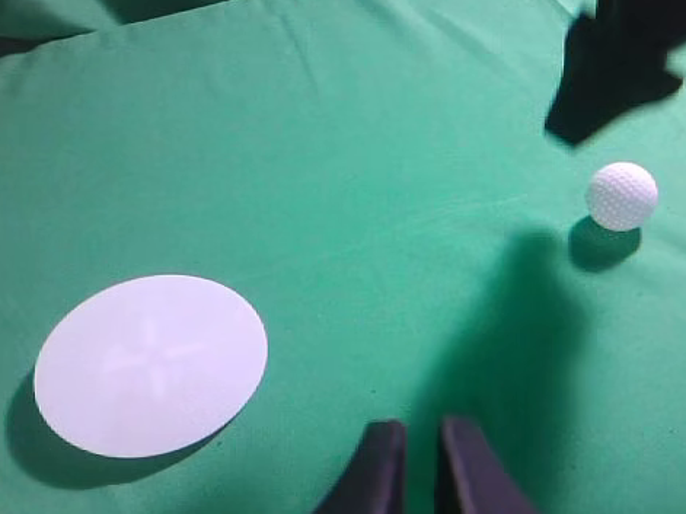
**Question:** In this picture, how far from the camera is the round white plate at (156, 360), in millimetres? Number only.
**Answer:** 390

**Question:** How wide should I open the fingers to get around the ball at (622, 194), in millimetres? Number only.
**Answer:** 38

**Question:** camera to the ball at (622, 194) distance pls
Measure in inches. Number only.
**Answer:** 15.9

